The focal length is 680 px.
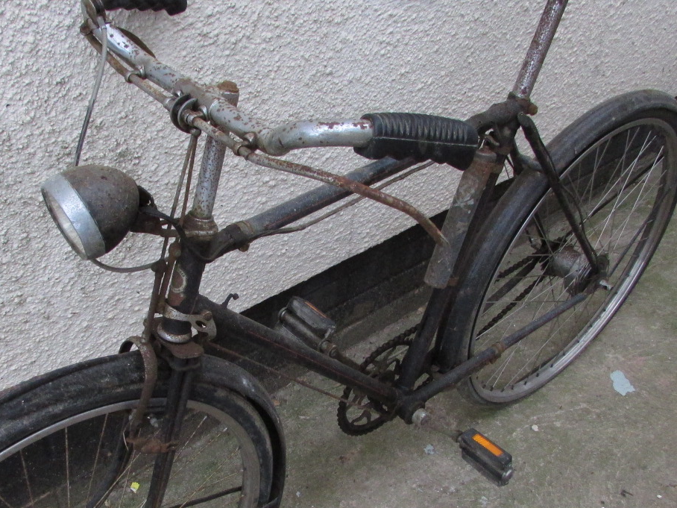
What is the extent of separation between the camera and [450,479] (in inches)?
92.6

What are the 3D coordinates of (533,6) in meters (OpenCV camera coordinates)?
(0.67, -0.85, 2.57)

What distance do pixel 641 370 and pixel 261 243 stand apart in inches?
65.2

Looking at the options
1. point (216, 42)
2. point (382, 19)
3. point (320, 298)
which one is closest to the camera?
point (216, 42)

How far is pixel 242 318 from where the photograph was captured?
1.49 metres

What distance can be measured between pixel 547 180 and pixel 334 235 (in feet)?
2.32

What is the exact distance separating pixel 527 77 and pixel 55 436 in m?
1.69

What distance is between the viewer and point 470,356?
2.28 metres

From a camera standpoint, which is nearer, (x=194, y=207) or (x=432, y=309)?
(x=194, y=207)

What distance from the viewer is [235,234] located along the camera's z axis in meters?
1.31

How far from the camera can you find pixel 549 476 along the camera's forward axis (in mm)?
2371

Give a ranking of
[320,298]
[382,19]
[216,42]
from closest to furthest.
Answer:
[216,42] → [382,19] → [320,298]

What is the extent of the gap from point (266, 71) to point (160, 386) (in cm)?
94

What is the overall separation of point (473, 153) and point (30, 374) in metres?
1.32

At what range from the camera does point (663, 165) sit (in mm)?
2873

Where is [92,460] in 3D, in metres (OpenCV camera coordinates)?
(-0.79, 0.66, 2.07)

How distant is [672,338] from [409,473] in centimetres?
132

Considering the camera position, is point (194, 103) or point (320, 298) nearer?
point (194, 103)

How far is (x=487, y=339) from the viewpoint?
287cm

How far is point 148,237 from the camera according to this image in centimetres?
188

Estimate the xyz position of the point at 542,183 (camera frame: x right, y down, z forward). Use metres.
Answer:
(0.59, -0.20, 2.09)

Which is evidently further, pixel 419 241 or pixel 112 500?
pixel 419 241

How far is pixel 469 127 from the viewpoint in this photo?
1161mm
